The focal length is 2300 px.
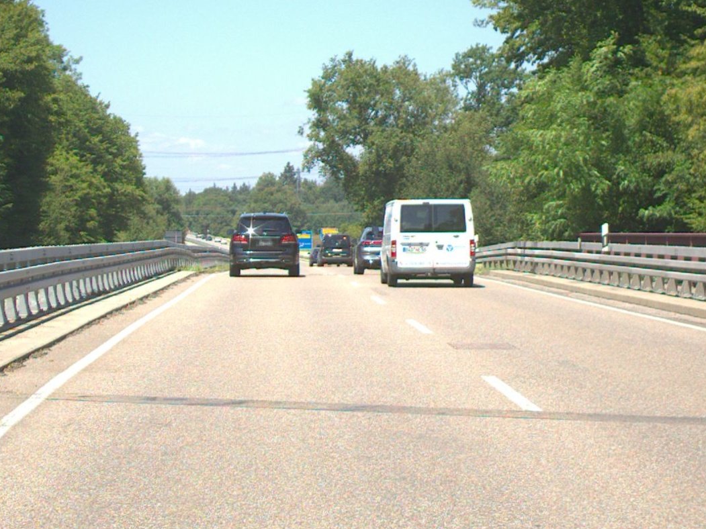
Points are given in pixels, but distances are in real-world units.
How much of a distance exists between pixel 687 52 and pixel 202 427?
46.6 meters

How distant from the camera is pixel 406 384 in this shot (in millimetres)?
17891

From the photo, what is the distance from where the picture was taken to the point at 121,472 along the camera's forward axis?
12.5m

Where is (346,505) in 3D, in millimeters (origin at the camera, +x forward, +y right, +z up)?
(11112, -29, -1155)

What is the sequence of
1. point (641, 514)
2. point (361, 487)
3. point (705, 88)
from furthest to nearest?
point (705, 88), point (361, 487), point (641, 514)

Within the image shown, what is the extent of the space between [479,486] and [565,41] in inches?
2456

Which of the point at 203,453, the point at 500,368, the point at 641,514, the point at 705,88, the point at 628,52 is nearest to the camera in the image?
the point at 641,514

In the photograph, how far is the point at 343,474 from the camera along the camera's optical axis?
12191mm

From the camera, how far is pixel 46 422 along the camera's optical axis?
15.2 m

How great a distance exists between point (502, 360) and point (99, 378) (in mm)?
4216

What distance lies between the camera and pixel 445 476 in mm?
12300

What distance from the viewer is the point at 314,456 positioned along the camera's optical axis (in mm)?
13218

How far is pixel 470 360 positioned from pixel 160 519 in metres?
10.6

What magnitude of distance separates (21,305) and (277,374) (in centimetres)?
971

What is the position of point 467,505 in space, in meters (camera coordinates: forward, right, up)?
(11.09, 0.55, -1.15)

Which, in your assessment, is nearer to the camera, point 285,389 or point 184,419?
point 184,419

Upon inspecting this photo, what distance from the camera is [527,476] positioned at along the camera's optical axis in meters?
12.1

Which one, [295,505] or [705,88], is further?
[705,88]

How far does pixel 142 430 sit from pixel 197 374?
14.8 feet

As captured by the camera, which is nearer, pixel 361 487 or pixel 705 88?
pixel 361 487

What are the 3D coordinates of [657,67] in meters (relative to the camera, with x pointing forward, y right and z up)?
(60.10, 7.94, 5.10)

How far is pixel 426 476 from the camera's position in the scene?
12.1 m

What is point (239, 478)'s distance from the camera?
12.2 metres
